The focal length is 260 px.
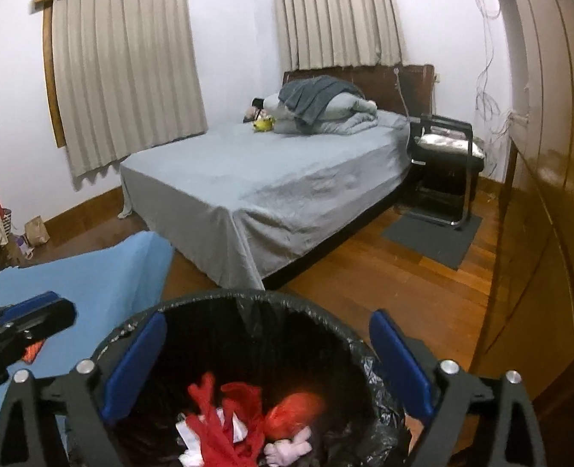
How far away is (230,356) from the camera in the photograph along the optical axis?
324 millimetres

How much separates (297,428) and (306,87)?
5.610ft

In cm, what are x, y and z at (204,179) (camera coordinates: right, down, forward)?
(-32.0, -21.4, 97.4)

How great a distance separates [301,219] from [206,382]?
75.5 centimetres

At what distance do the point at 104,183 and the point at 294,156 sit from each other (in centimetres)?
208.8

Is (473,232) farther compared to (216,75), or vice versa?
(216,75)

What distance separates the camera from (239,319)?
0.320 meters

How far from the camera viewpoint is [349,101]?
4.957ft

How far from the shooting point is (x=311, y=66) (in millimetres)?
2391

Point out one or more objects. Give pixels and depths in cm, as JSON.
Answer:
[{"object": "black-lined bin", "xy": [250, 317], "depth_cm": 31.7}, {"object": "blue counter", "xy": [97, 279], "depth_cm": 39.5}]

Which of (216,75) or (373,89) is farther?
(216,75)

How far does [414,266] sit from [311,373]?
100.8cm

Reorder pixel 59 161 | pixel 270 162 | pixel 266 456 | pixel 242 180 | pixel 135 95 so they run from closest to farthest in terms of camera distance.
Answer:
pixel 266 456, pixel 242 180, pixel 270 162, pixel 59 161, pixel 135 95

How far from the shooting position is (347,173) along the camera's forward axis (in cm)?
118.3

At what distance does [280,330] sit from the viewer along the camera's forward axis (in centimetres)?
30.5

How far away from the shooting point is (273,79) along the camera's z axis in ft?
9.497

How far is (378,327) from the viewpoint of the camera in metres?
0.107

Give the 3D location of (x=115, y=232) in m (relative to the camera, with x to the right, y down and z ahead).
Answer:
(-1.336, -0.021, 1.720)
